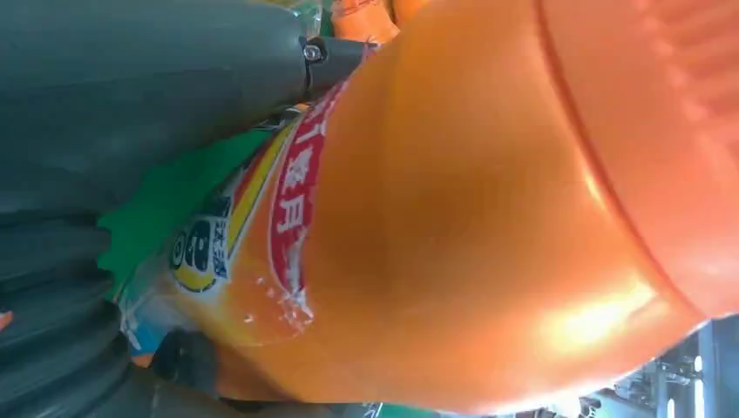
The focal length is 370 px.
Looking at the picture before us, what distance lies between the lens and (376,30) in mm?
343

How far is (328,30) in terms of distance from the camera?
1.106 ft

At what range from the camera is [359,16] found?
0.336m

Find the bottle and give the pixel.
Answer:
(487, 217)
